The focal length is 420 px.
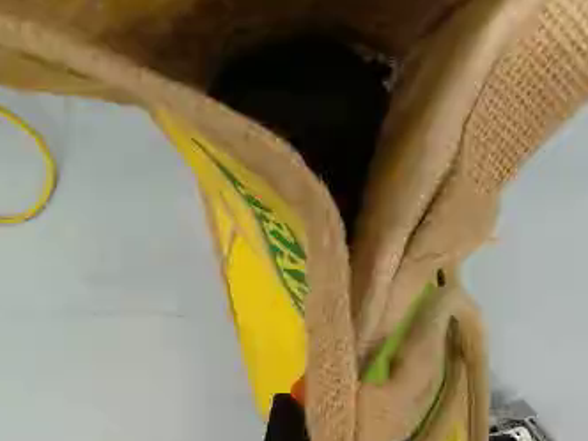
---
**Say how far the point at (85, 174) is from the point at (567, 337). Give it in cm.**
Looks like 87.0 cm.

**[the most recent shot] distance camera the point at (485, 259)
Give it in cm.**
That's 69.8 cm.

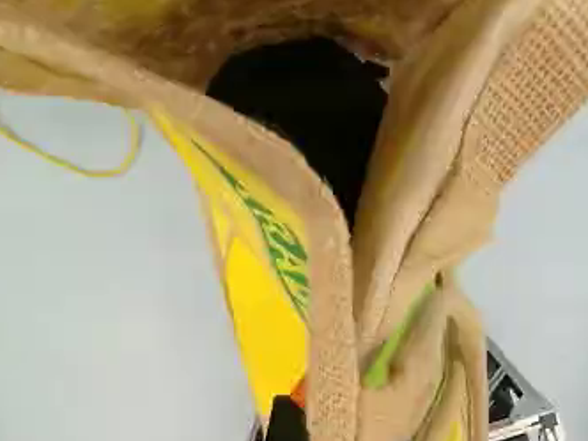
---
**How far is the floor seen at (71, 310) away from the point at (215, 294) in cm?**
They're about 39.9 cm apart.

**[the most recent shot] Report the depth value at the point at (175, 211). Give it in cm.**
Roughly 111.8 cm.

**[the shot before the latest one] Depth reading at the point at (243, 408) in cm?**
I'd say 76.4 cm.

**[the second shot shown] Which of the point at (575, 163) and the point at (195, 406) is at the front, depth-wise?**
It looks like the point at (575, 163) is nearer.

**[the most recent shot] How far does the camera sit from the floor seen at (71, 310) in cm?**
118.1 cm, roughly.

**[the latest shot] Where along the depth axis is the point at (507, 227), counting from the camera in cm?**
Around 102.6 cm.

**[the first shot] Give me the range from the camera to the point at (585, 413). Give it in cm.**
I'd say 68.1 cm.

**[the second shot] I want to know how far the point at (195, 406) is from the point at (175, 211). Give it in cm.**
~55.5 cm

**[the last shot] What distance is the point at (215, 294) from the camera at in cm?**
The point at (215, 294) sits about 113.2 cm away.

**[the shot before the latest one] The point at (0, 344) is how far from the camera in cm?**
That's 80.8 cm.

